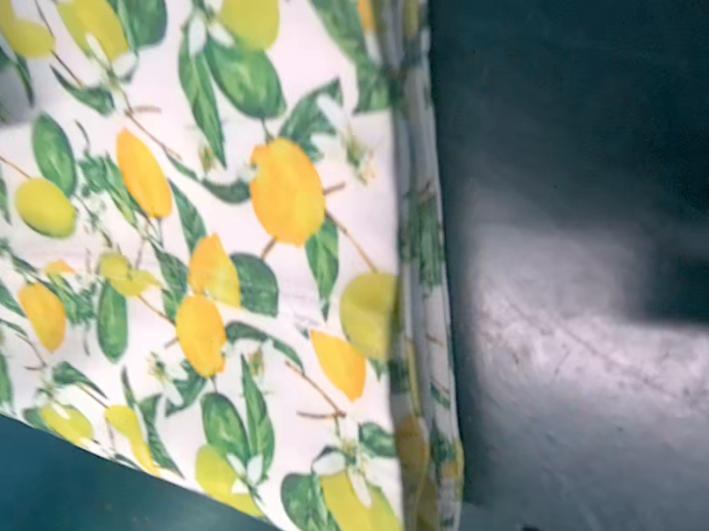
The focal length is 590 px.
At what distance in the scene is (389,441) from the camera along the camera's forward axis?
0.132 meters

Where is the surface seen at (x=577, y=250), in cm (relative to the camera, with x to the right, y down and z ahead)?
(4.3, -0.3, 11.1)

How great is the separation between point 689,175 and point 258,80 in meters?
0.084

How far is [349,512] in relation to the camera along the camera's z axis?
0.145m

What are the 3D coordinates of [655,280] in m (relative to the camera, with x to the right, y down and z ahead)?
(0.055, 0.002, 0.105)

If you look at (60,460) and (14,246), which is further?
(60,460)

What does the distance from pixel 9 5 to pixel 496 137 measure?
0.139m

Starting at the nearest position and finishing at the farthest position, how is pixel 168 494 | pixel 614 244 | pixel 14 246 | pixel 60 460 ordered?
pixel 614 244 → pixel 14 246 → pixel 168 494 → pixel 60 460

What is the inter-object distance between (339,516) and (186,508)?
0.398 feet

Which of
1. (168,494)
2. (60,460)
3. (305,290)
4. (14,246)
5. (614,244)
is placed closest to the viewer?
(614,244)

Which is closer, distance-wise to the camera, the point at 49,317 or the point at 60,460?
the point at 49,317

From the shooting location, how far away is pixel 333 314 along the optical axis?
0.440 feet

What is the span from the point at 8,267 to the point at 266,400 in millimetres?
119

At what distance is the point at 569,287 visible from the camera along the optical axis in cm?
11.5

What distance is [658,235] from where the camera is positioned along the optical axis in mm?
102

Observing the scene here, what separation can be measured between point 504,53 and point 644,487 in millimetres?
88

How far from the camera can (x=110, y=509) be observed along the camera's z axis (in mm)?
292

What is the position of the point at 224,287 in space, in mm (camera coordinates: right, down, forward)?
(-33, 5, 155)

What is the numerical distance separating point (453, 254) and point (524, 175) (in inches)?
0.93

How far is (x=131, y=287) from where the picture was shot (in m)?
0.180

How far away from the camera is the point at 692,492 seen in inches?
4.62

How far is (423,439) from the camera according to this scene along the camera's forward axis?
13.7cm

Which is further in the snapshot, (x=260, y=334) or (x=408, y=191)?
(x=260, y=334)
